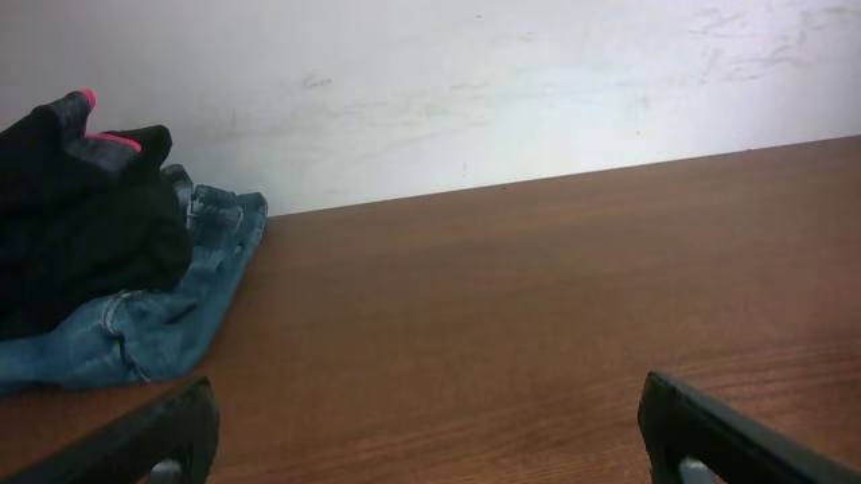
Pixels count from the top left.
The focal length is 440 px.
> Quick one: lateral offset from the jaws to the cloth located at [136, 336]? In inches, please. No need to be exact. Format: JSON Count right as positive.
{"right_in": -9}
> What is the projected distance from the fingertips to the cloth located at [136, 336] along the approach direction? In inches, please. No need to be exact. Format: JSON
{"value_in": 8}
